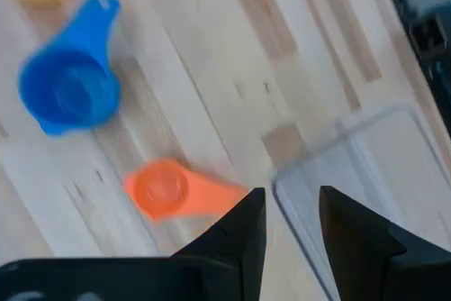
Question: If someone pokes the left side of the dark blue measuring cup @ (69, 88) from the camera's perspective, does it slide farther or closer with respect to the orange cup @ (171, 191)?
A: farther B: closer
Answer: B

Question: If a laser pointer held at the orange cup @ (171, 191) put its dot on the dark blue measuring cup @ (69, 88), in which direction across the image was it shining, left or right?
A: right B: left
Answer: B

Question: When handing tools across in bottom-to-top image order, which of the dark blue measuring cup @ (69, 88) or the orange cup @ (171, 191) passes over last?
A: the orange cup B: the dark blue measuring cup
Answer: B

